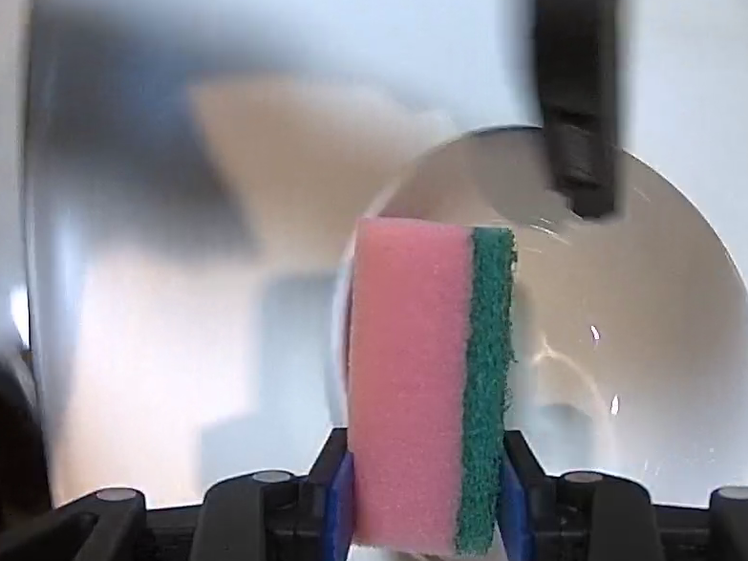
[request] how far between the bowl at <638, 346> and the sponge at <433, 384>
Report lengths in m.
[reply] around 0.192m
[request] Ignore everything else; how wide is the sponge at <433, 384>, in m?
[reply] around 0.028m
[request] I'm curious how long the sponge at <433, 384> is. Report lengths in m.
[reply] around 0.060m
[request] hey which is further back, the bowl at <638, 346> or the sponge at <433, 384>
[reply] the bowl
